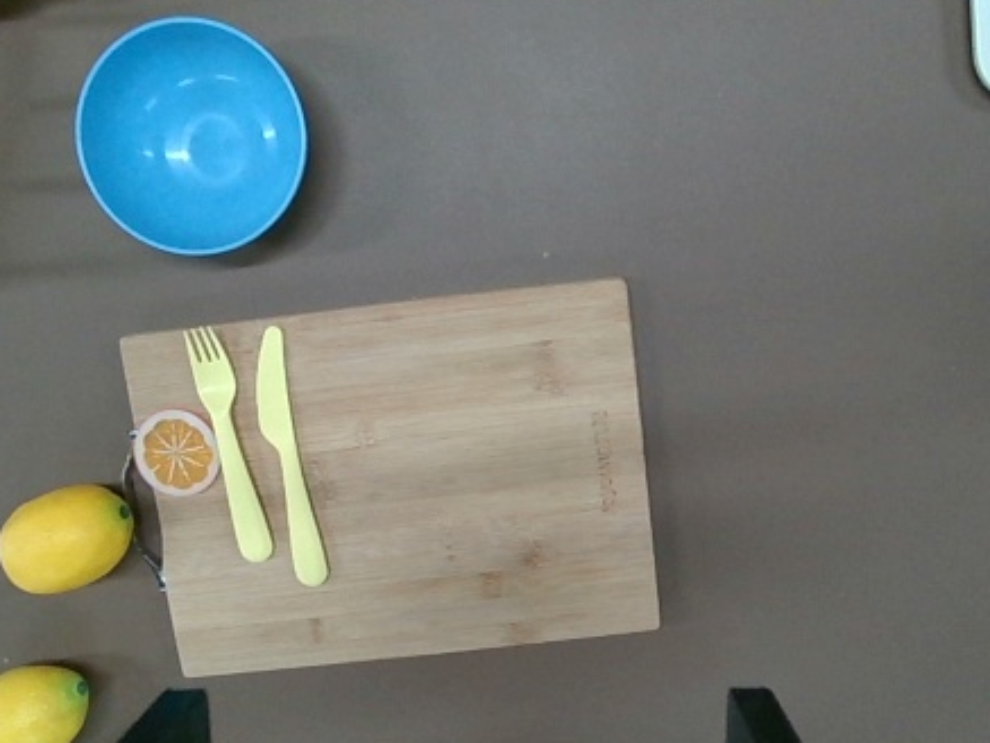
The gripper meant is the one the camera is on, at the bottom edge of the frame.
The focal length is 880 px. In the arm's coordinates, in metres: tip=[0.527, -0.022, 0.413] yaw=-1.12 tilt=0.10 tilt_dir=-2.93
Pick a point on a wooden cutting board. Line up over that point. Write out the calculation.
Wooden cutting board: at (470, 436)
Going straight down, the gripper lands at: (524, 358)
Offset right in the picture ≈ -0.036 m
Offset up in the picture ≈ -0.050 m
Picture right, in the arm's axes = (cos(yaw), sin(yaw)) = (cos(-1.12), sin(-1.12)) = (0.436, -0.900)
Picture up, in the arm's axes = (-sin(yaw), cos(yaw)) = (0.900, 0.436)
Move = offset right * picture right + offset up * picture up = -0.036 * (0.436, -0.900) + (-0.050) * (0.900, 0.436) = (-0.061, 0.011) m
Goal = tip + move = (0.527, -0.022) + (-0.061, 0.011) = (0.466, -0.011) m
Length of the move = sqrt((-0.061)^2 + 0.011^2) = 0.062 m
Lined up before the move (within 0.02 m)? 0.062 >= 0.02, so no
